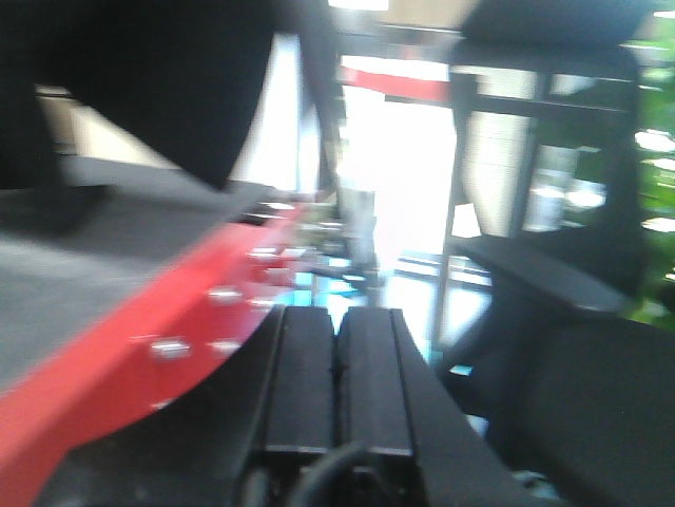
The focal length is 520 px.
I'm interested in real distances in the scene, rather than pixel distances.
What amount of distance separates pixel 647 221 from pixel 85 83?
0.99m

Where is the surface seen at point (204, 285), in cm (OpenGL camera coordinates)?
(-10.3, -4.8, -43.8)

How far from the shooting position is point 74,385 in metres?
0.30

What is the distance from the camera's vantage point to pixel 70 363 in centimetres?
31.5

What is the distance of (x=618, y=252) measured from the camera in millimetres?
1050

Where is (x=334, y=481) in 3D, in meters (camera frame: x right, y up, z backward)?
(0.001, -0.034, -0.070)

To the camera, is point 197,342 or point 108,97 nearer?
point 197,342

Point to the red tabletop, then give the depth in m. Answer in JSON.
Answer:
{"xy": [107, 364], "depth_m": 0.319}

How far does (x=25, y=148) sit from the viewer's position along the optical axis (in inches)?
20.90

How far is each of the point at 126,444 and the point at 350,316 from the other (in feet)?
0.17

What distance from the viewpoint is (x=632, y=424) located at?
0.73 meters

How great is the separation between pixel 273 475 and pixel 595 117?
109.3 cm

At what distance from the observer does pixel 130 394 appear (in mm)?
333

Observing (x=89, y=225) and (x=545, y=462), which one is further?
(x=545, y=462)

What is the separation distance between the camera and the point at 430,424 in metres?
0.08

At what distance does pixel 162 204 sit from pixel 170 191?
0.04 metres

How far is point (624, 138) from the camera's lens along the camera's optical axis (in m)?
0.97
